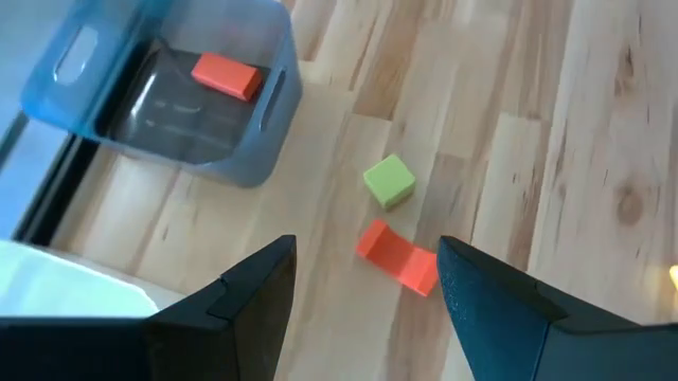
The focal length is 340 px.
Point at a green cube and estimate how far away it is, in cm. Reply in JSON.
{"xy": [389, 181], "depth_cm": 26.6}
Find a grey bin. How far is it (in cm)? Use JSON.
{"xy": [265, 148], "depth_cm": 27.4}
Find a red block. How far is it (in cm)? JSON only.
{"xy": [397, 257], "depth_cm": 26.3}
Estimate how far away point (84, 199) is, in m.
0.33
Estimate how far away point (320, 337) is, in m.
0.27
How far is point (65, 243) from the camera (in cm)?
31.6
